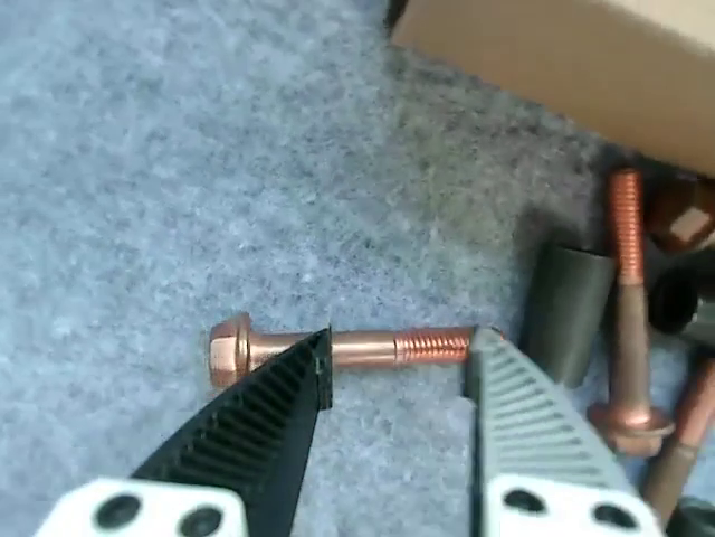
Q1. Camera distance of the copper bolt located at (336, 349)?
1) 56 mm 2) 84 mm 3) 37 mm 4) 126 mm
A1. 4

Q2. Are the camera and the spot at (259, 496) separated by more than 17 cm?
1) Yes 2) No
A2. 2

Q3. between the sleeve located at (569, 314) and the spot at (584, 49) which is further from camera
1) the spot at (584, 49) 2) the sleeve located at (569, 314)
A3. 2

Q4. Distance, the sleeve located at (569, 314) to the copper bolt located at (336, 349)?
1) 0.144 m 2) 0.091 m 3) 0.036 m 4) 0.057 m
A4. 4

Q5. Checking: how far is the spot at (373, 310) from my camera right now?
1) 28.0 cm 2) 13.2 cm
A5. 2

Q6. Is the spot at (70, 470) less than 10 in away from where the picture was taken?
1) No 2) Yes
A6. 2

